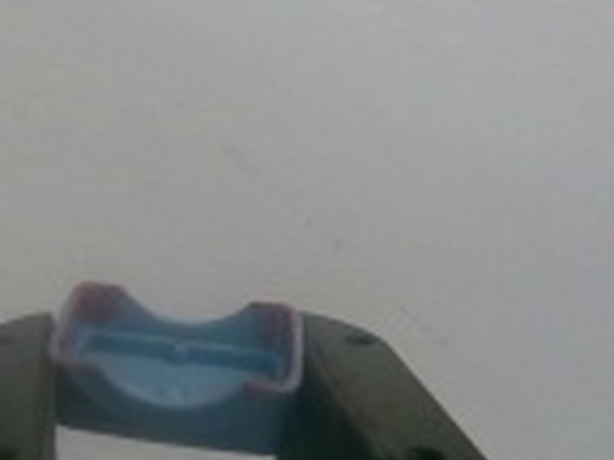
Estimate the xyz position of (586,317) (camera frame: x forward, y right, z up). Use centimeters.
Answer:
(24.1, 6.4, -2.2)

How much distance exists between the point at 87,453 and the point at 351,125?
0.144m

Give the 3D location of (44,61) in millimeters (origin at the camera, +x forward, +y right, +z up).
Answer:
(256, -73, 47)

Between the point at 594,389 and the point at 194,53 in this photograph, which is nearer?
the point at 594,389

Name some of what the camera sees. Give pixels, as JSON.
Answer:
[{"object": "blue cap", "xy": [176, 359]}]

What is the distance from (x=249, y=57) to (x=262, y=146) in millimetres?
45

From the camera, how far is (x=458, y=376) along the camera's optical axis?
210 millimetres

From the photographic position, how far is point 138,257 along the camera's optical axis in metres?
0.207

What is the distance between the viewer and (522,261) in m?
0.251

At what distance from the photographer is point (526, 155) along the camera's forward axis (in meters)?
0.293

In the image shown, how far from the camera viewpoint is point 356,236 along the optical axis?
9.38 inches

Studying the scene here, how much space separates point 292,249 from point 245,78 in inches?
2.93

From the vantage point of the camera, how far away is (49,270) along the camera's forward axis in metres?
0.195

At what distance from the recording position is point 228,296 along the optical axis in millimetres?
207

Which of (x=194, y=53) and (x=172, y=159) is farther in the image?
(x=194, y=53)

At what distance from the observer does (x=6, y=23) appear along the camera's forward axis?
0.266 meters

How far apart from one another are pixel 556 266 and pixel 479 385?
0.056m
